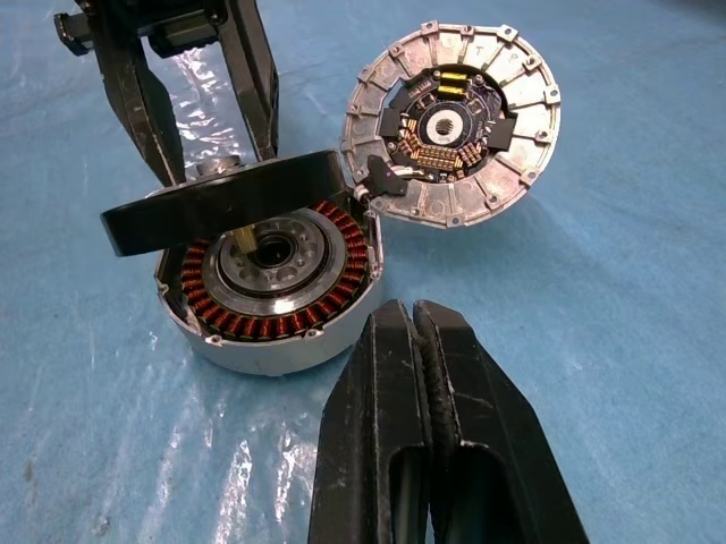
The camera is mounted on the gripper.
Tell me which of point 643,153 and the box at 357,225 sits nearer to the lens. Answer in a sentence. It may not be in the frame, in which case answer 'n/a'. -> n/a
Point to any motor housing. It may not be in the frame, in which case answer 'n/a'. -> 273,299
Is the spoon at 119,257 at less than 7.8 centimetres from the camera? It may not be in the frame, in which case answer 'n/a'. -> n/a
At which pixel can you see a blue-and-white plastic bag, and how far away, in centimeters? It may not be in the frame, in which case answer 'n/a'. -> n/a
